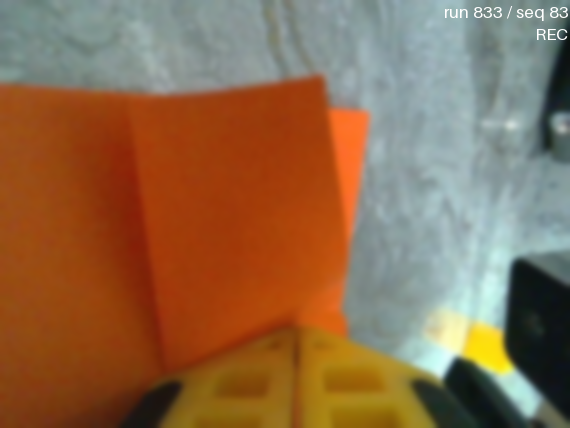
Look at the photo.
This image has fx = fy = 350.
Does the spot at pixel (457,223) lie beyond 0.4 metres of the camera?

No.

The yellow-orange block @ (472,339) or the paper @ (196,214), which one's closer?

paper

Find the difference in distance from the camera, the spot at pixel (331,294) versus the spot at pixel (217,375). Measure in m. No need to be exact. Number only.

0.04

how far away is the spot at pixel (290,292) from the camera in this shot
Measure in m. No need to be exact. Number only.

0.08

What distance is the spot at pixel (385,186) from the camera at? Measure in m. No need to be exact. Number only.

0.12

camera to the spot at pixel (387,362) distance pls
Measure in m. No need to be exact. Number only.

0.07

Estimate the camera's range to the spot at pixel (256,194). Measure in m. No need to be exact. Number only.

0.07

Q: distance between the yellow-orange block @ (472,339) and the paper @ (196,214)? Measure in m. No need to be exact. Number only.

0.38

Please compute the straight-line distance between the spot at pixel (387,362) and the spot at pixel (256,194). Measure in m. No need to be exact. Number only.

0.04

